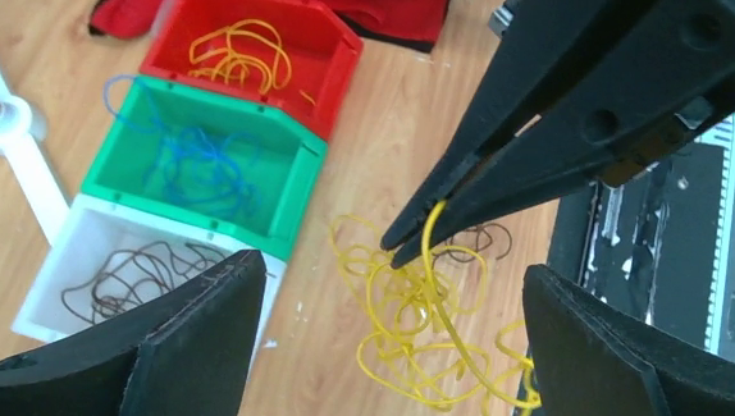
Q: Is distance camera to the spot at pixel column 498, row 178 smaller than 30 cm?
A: yes
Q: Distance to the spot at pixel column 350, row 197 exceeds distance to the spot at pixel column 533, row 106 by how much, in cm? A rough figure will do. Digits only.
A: 40
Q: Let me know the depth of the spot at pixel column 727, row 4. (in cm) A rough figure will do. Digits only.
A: 11
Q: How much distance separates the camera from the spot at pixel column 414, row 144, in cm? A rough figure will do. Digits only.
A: 57
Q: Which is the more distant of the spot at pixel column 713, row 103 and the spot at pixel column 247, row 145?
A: spot at pixel column 247, row 145
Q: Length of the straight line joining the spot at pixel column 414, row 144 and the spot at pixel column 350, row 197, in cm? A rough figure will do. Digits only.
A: 9
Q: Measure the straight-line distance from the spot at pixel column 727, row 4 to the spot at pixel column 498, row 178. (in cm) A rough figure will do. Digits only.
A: 7
